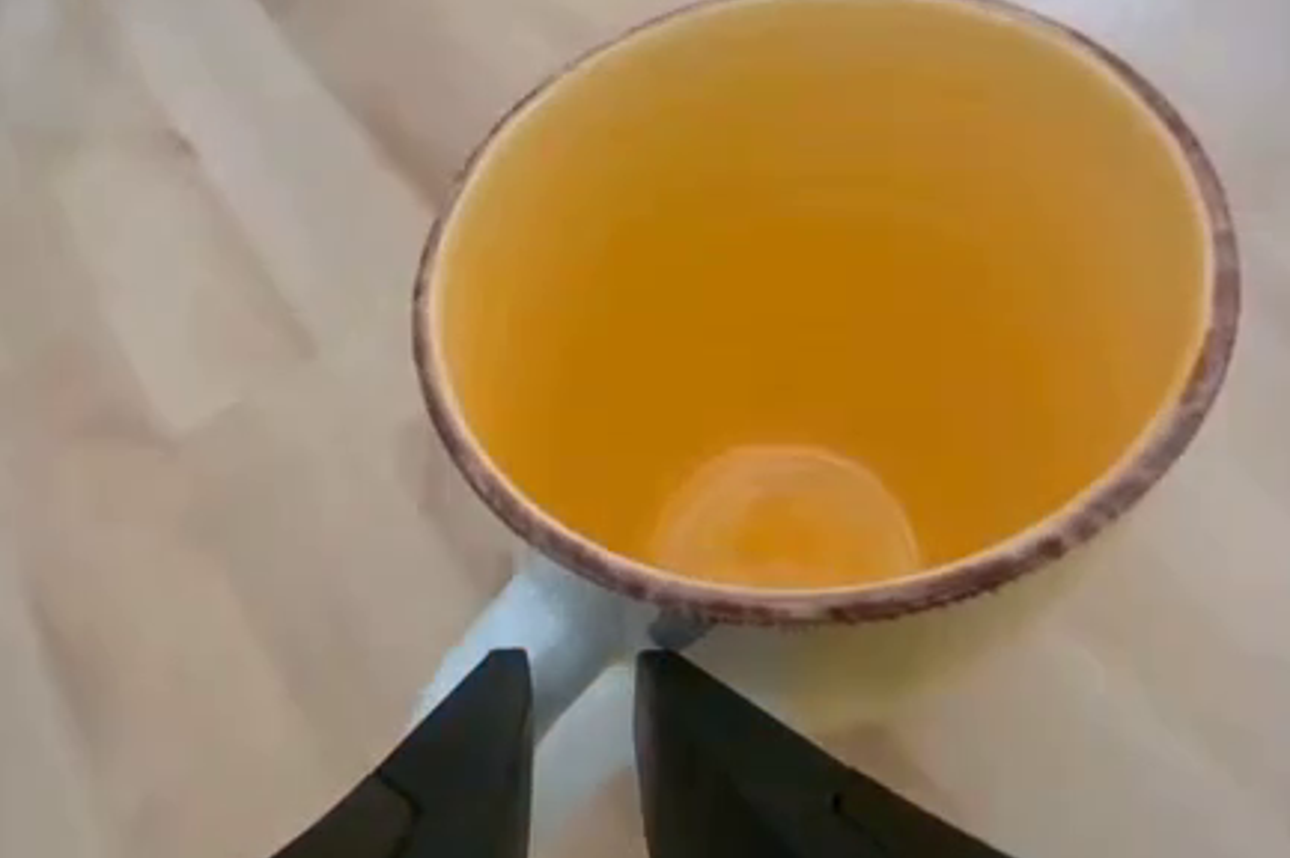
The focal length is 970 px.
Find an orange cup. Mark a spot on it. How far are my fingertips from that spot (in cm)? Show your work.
Where the fingertips would meet: pixel (598, 687), depth ≈ 10.9 cm
Orange cup: pixel (826, 296), depth ≈ 14.4 cm
Forward = object depth - fingertip depth = 14.4 - 10.9 = 3.5 cm
Right of the fingertips ≈ 3.8 cm
Down from the fingertips ≈ -5.2 cm
Distance = sqrt(forward^2 + right^2 + down^2) = sqrt(3.5^2 + 3.8^2 + (-5.2)^2) = 7.3 cm
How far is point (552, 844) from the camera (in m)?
0.182
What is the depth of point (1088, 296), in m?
0.111
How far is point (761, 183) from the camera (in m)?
0.132
